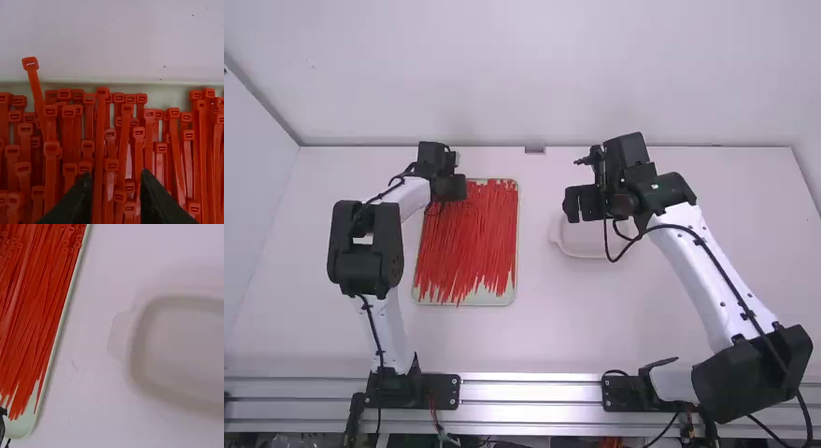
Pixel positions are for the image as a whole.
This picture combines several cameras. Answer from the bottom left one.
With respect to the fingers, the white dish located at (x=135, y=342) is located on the right.
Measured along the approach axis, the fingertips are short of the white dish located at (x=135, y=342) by 198 mm.
